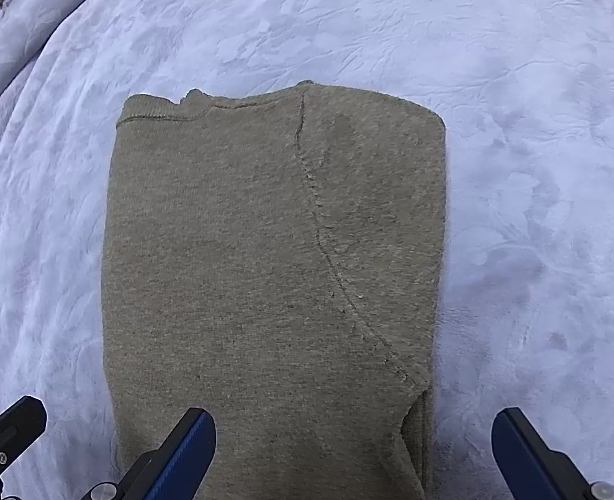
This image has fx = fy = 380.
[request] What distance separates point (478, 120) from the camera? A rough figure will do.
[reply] 23 centimeters
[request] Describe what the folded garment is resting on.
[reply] The folded garment is lying on a pale lilac blanket or soft fabric cover.
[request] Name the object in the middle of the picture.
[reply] A folded olive-brown garment
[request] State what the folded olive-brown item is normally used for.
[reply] It is a garment, normally worn on the body as clothing.
